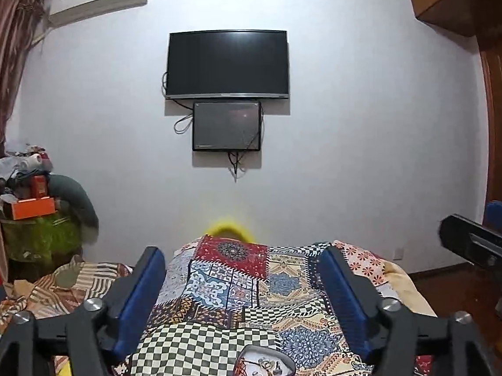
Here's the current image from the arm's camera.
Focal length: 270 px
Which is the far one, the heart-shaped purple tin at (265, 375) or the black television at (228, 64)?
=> the black television
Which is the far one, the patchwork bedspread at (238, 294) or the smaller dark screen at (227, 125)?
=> the smaller dark screen
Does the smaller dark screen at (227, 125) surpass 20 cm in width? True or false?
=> true
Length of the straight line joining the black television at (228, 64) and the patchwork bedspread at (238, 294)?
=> 1255 mm
